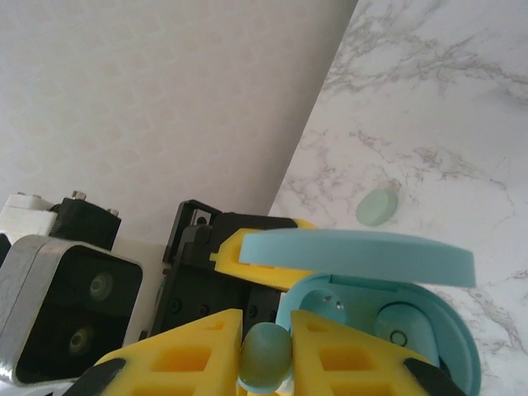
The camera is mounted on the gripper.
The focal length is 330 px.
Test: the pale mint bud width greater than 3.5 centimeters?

Yes.

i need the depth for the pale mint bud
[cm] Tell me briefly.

The pale mint bud is at a depth of 47.2 centimeters.

